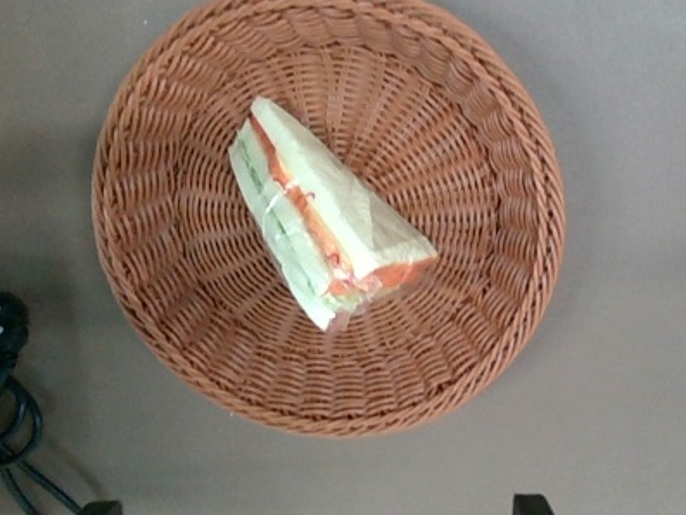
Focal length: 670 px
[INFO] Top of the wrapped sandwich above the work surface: 13.0 cm.
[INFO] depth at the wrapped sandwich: 35.4 cm.
